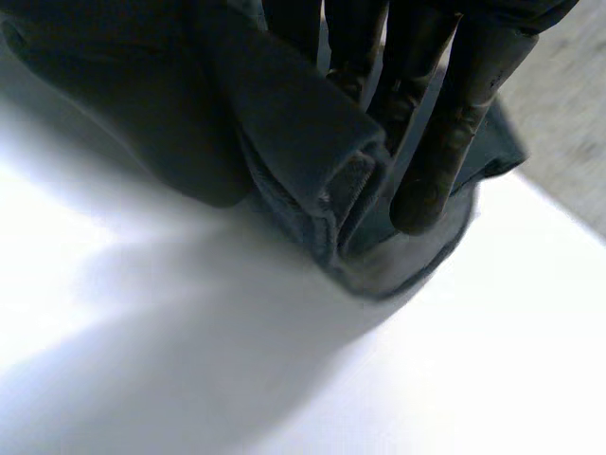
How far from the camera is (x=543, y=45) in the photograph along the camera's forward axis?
1.585 feet

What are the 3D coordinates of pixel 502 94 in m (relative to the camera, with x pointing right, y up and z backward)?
(0.286, 0.184, -0.523)

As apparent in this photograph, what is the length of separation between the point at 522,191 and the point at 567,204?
0.097 meters

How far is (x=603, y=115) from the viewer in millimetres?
458

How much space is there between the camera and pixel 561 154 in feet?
1.620

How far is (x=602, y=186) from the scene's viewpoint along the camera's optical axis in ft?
1.549

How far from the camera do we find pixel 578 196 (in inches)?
19.34

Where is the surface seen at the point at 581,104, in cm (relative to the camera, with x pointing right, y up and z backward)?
(35.9, 15.2, -46.9)

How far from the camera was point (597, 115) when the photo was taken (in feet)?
1.515

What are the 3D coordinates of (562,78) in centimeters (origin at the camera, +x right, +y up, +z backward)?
(33.9, 18.8, -47.6)

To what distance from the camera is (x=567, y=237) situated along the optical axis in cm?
41.5

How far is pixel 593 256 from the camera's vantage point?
40.4cm

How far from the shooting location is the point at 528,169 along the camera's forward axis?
0.521 metres
